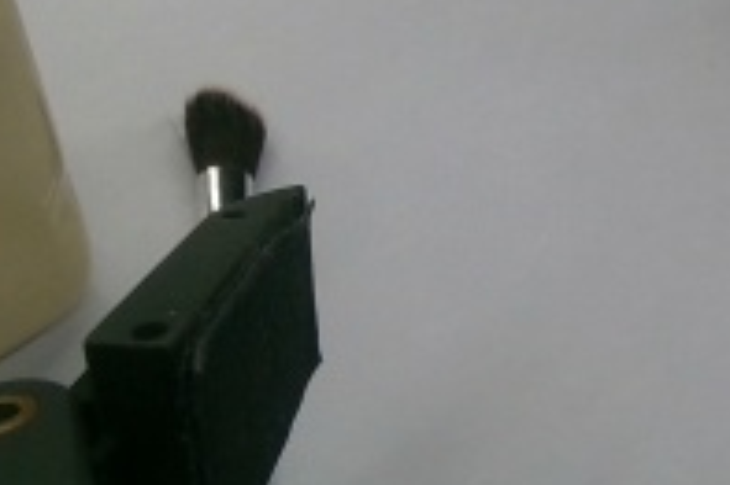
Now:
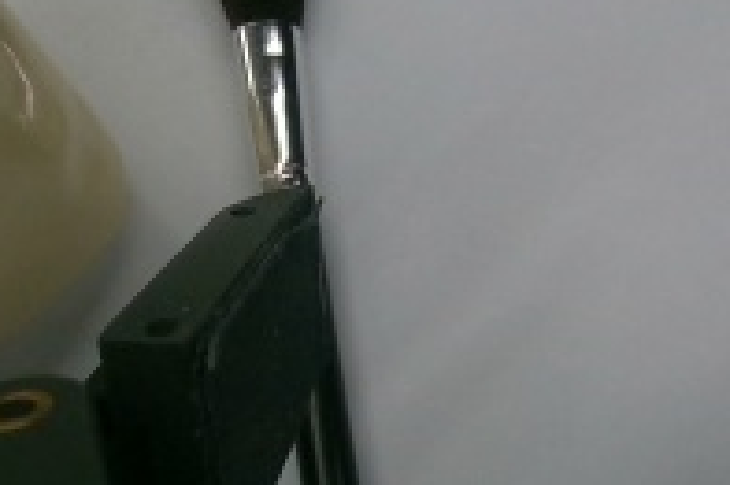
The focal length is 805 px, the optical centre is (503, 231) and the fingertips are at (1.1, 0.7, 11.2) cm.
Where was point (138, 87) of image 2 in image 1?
[112, 218]
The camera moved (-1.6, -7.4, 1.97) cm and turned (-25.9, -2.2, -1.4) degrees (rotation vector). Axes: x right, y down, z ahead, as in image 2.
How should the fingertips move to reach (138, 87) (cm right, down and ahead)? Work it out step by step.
Match in image 1: (112, 218)
Lens distortion: small
With the camera's turn undone = (112, 218) rotated by (25.9, 2.2, 1.4) degrees = (110, -183)
Shift in y = -183 - 87 = -270 px
Pixels from centre = -183 - 231 = -414 px
Depth = (focal length * move down - pixels from centre * move ahead) / shift = (805 * (-7.4) - (-414) * 1.97) / (-270) = (-5957 - (-815.58)) / (-270) = -5141.42 / (-270) = 19.0 cm
Right of the camera = (x - centre x) * depth / focal length = (138 - 503) * 19.0 / 805 = -8.6 cm
Down from the camera = (y - centre y) * depth / focal length = (87 - 231) * 19.0 / 805 = -3.4 cm
Offset = (right, down, depth) - fingertips = (-8.6, -3.4, 19.0) - (1.1, 0.7, 11.2) = (-9.7, -4.1, 7.8) cm
Between the fingers? no
